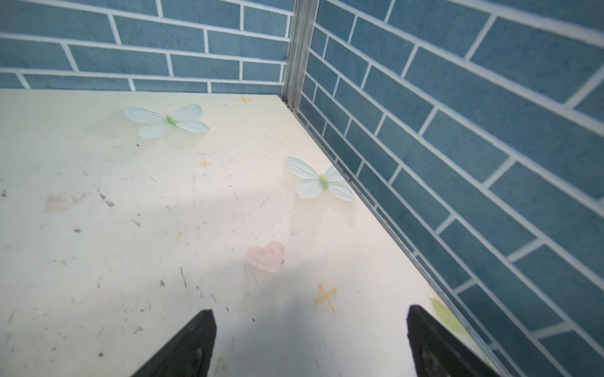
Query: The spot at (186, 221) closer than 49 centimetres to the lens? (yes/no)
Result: Yes.
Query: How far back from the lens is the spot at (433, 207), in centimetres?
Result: Approximately 29 centimetres.
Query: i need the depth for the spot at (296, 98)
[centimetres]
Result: Approximately 50 centimetres.
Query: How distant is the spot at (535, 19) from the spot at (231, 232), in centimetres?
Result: Approximately 33 centimetres.
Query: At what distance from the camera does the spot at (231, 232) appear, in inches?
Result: Approximately 9 inches.
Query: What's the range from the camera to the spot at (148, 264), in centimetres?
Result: Approximately 18 centimetres.
